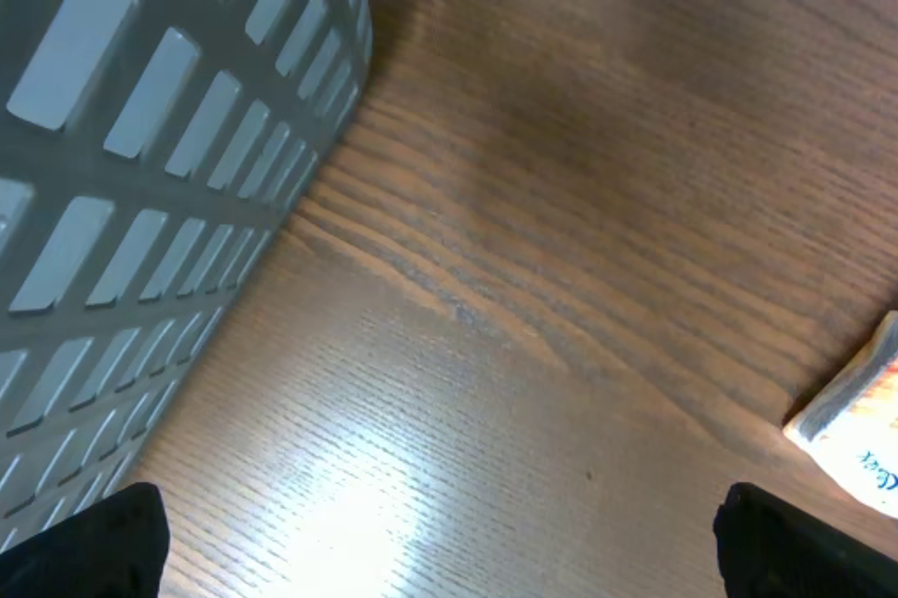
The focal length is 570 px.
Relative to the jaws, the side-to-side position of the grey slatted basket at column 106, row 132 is 3 in left.
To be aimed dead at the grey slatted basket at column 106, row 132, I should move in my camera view up.
